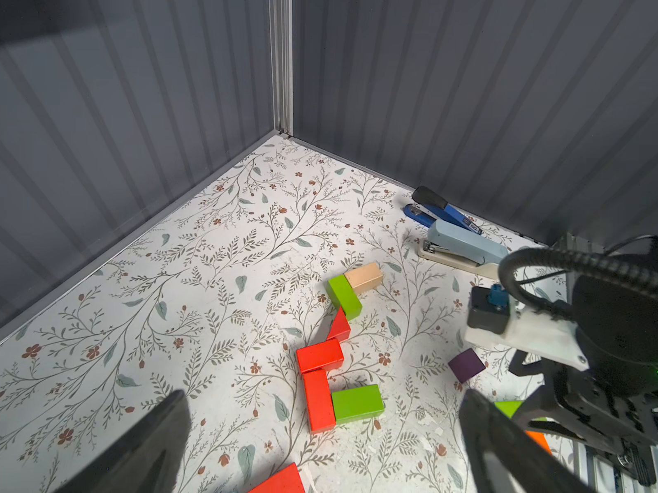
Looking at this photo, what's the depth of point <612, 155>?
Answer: roughly 48.7 cm
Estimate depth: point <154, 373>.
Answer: roughly 35.5 cm
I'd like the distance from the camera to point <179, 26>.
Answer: roughly 43.9 cm
